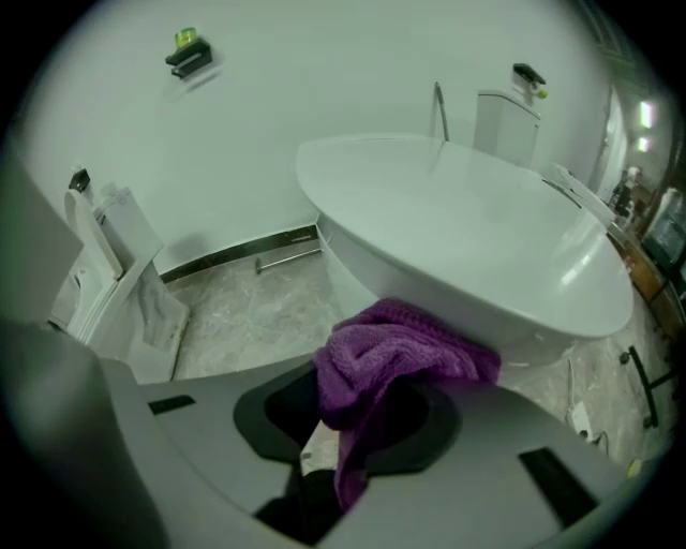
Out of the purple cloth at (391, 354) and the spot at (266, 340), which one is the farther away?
The spot at (266, 340)
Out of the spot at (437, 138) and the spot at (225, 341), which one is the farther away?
The spot at (437, 138)
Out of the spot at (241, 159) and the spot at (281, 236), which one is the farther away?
The spot at (281, 236)
